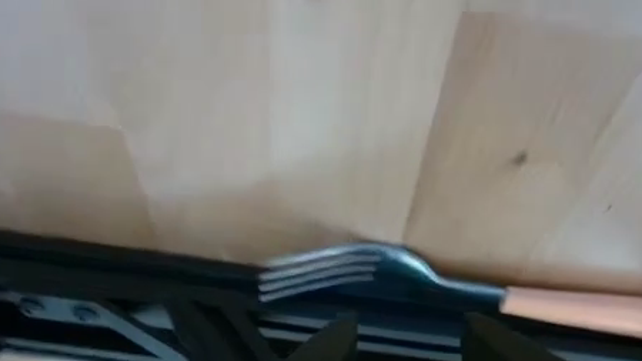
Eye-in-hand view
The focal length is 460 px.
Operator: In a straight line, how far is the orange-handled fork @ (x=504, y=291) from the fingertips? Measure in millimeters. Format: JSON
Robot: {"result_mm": 89}
